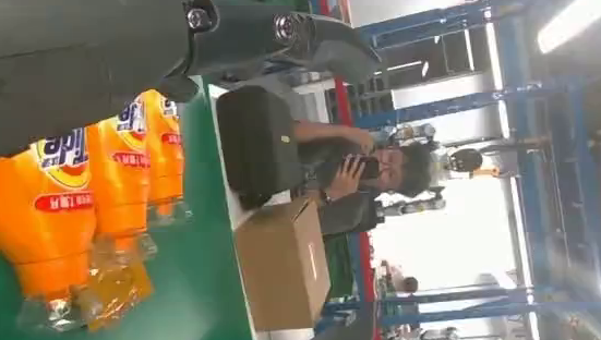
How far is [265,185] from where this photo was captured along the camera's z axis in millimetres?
904

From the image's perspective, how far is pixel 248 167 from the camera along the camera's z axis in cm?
90.1

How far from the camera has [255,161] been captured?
900 millimetres

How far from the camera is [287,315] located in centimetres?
87.0

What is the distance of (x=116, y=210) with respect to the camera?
16.37 inches

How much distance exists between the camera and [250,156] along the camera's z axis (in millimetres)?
900

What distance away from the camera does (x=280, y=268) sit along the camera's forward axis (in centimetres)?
86.8
